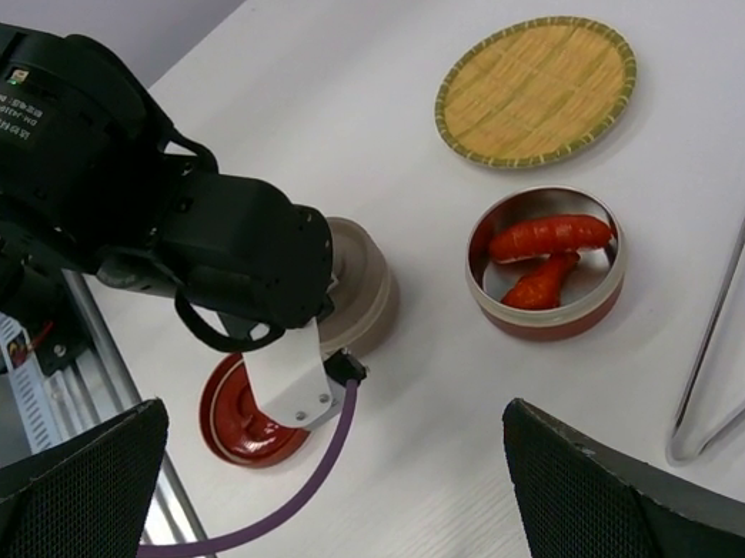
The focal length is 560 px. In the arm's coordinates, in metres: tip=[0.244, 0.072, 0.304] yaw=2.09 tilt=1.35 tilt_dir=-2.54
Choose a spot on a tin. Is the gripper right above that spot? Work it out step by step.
Tin: pixel (614, 281)
Spot straight below the gripper: (487, 538)
Error right in the image ~ 0.113 m
Error up in the image ~ 0.160 m
Image right, in the arm's axes = (cos(yaw), sin(yaw)) = (cos(2.09), sin(2.09)) = (-0.496, 0.868)
Image up, in the arm's axes = (-sin(yaw), cos(yaw)) = (-0.868, -0.496)
Move = error right * image right + error up * image up = 0.113 * (-0.496, 0.868) + 0.160 * (-0.868, -0.496) = (-0.195, 0.019) m
New position = tip + move = (0.244, 0.072) + (-0.195, 0.019) = (0.049, 0.091) m
Length of the move = sqrt((-0.195)**2 + 0.019**2) = 0.196 m
Lined up (within 0.02 m)? 0.196 >= 0.02, so no
